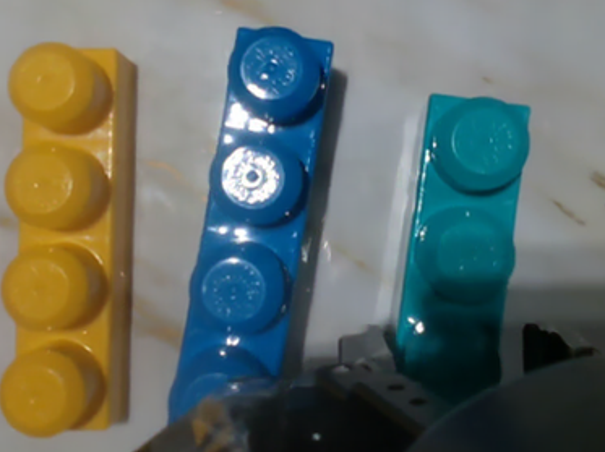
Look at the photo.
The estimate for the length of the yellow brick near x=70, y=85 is 11.7 cm.
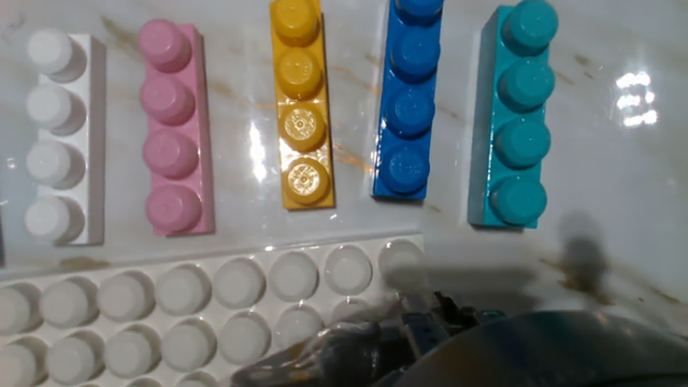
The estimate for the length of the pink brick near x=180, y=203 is 12.1 cm.
